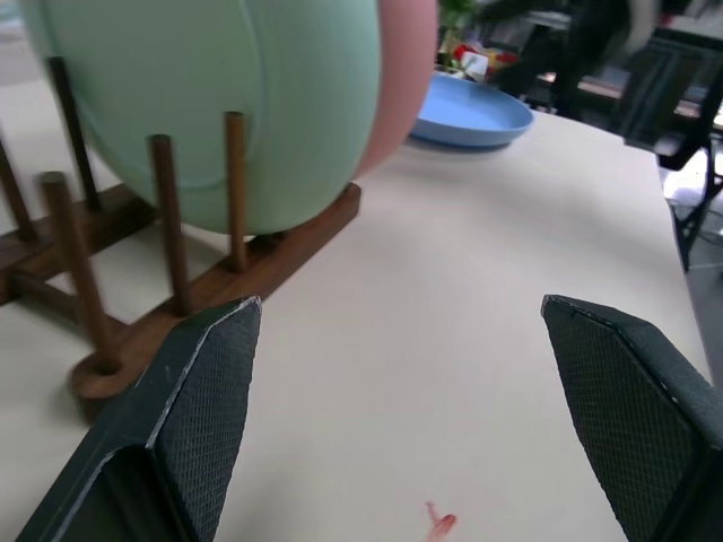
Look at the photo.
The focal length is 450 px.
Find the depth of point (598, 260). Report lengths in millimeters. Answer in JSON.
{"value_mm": 327}
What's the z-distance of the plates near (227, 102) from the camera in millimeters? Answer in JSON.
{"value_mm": 188}
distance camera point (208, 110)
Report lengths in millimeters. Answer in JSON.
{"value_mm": 194}
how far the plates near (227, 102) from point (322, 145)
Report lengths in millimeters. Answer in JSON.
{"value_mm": 44}
